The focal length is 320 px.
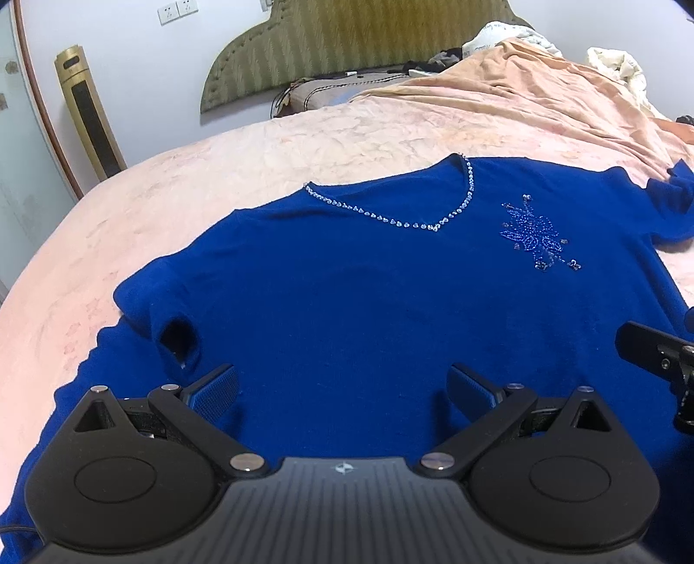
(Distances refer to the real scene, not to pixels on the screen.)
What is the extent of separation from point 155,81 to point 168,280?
1.42 m

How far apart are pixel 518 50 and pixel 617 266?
2.290 feet

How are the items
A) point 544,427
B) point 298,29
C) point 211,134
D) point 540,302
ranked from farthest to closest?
point 211,134 → point 298,29 → point 540,302 → point 544,427

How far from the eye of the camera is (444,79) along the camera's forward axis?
58.3cm

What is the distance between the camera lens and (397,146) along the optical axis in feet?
1.34

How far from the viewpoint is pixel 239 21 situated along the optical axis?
1.02 m

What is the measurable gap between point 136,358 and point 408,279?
212mm

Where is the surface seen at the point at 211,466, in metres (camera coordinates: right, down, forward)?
(-0.029, 0.040, 0.060)

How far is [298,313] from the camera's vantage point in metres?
0.22

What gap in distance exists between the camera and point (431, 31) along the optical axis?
1.22m

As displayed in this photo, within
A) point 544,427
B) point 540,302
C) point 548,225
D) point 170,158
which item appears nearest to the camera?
point 544,427

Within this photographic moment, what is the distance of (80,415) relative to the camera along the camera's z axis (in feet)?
0.22

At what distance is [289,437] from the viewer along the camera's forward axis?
0.509 feet

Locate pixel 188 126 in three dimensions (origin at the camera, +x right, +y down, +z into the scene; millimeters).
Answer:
(-720, -756, 1256)

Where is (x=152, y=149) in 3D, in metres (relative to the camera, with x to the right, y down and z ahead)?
(-0.907, -0.660, 1.257)

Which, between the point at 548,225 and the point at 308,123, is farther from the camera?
the point at 308,123

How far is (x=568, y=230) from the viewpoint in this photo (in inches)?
9.47

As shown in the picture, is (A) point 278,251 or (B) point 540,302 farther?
(A) point 278,251

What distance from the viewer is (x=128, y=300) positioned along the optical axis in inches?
9.15

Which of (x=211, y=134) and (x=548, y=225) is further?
(x=211, y=134)

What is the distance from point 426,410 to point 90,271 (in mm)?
409

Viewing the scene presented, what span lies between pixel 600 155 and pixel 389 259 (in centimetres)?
36.6

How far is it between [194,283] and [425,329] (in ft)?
0.63
